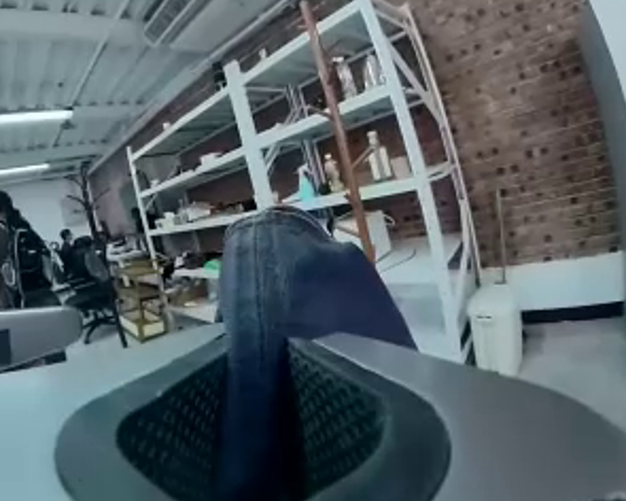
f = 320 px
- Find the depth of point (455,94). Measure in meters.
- The camera is 1.657 meters from point (455,94).
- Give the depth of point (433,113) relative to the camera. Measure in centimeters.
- 160.3 centimeters from the camera.
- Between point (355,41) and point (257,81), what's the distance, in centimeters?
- Roughly 66.9 centimeters in a straight line.
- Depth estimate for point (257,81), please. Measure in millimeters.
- The camera is 1819 millimeters from point (257,81).
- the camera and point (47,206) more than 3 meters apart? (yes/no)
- yes
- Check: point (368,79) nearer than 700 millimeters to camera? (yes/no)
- no
